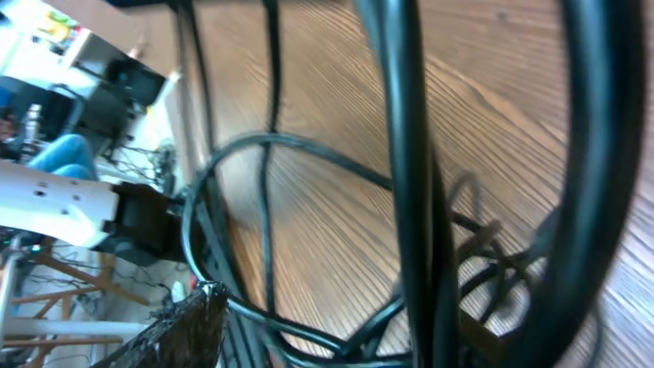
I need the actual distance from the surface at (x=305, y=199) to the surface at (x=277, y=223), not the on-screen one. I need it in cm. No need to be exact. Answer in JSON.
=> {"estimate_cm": 5}
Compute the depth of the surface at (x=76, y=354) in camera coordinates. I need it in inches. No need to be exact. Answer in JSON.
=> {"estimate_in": 82}
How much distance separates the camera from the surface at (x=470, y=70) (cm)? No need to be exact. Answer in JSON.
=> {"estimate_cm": 35}
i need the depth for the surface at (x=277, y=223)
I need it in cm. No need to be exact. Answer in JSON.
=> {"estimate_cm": 45}
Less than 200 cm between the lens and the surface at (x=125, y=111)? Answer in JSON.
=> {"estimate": false}
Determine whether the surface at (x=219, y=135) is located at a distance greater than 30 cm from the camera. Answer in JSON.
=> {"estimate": true}
